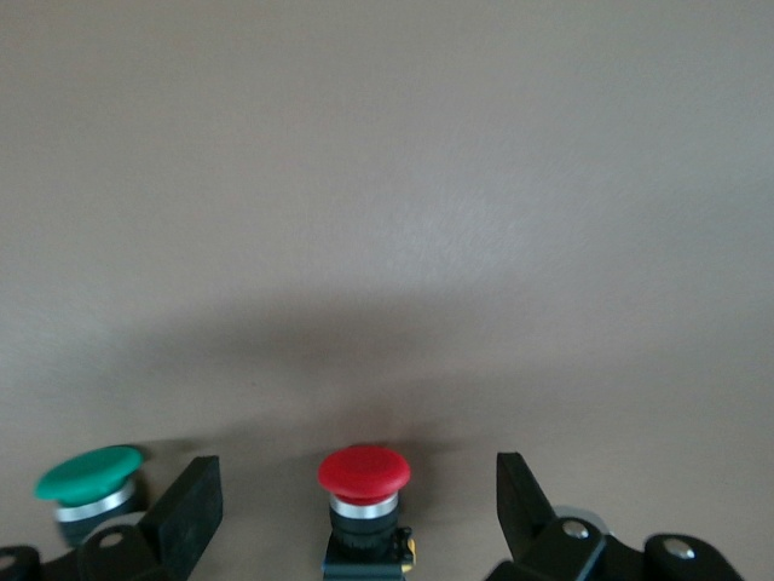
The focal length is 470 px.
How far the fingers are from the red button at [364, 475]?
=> about 34 millimetres
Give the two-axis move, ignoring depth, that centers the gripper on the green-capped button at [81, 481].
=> left: 117 millimetres, then down: 22 millimetres
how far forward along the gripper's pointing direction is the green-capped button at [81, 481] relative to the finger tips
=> about 27 millimetres
